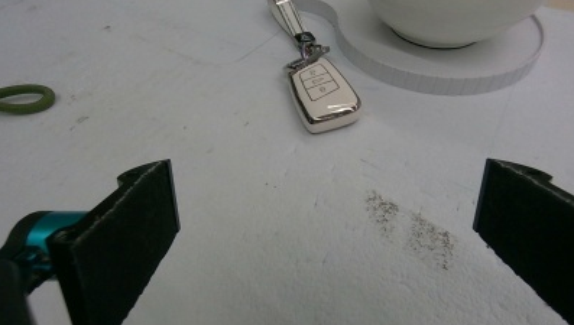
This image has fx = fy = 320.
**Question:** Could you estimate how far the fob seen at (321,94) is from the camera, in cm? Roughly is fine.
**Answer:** Approximately 21 cm.

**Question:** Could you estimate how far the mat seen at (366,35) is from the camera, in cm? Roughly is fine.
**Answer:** Approximately 26 cm.

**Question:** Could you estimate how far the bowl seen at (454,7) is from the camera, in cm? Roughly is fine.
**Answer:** Approximately 19 cm.

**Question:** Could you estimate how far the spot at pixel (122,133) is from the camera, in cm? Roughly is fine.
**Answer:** Approximately 22 cm.

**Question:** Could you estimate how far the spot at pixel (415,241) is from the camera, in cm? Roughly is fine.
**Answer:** Approximately 16 cm.

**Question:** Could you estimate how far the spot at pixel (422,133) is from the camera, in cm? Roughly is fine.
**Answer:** Approximately 21 cm.

